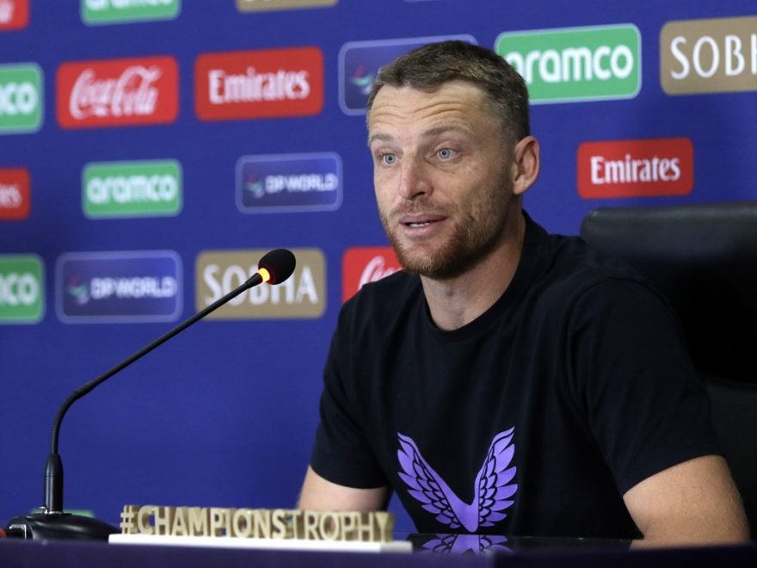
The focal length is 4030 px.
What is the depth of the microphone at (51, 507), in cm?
370.3
